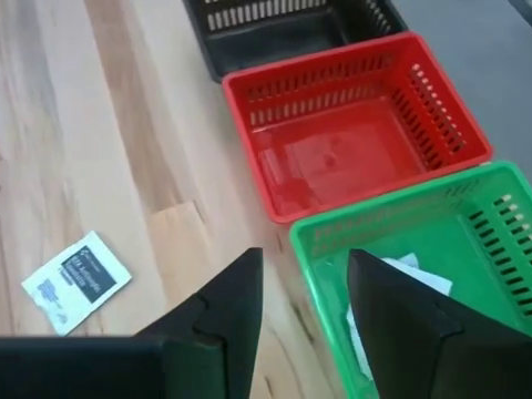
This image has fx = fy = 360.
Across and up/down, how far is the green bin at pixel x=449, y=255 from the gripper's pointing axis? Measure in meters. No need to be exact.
right: 0.12, then down: 0.07
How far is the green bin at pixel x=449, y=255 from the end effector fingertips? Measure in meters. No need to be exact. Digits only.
0.19
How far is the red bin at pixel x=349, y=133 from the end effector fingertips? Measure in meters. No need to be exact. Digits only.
0.21
